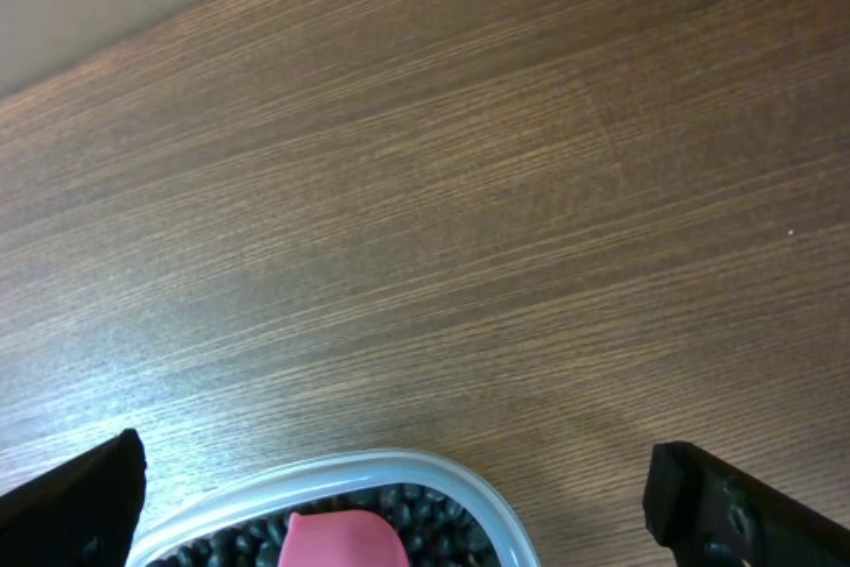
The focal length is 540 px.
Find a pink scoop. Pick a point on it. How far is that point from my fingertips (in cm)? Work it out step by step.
Where the fingertips would meet: pixel (403, 465), depth ≈ 9.5 cm
Pink scoop: pixel (341, 539), depth ≈ 18.5 cm
Forward = object depth − fingertip depth = 18.5 − 9.5 = 9.0 cm
Right of the fingertips ≈ -2.2 cm
Down from the fingertips ≈ 5.9 cm
Straight-line distance = √(forward² + right² + down²) = √(9.0² + (-2.2)² + 5.9²) = 11.0 cm
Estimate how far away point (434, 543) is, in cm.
20.1
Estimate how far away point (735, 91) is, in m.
0.247
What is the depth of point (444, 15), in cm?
29.3
